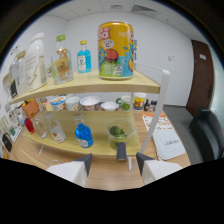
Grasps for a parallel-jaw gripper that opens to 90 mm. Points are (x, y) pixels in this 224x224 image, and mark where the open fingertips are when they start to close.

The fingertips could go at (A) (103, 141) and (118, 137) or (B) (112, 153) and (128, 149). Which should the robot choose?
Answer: B

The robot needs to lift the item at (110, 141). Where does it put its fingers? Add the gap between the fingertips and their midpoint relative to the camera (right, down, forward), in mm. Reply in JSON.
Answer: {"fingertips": [[107, 147], [137, 138]], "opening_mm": 81, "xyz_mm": [28, 74, 200]}

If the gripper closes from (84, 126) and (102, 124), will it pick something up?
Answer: No

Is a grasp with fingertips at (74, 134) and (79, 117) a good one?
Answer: Yes

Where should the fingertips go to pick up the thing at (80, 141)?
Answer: [[67, 126], [94, 124]]

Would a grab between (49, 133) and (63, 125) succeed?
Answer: No

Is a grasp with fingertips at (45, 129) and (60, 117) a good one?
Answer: Yes

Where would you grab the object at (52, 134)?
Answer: [[46, 126], [59, 119]]

